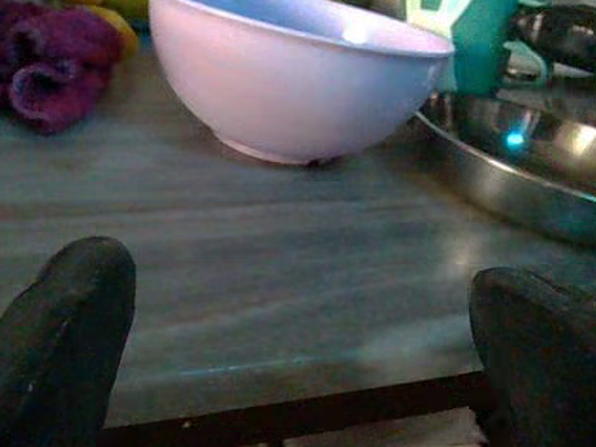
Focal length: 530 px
Between the surface at (582, 18) and the surface at (130, 160), the distance is 247 mm.
The camera sees the surface at (345, 359) at a depth of 145 mm.
The 3D distance between the surface at (236, 69) and the surface at (224, 267) comes to 78 mm.
Between the surface at (224, 267) and the surface at (236, 69), the one that lies farther from the camera is the surface at (236, 69).
The actual distance between the surface at (345, 359) and the surface at (565, 122) is close to 260 mm.
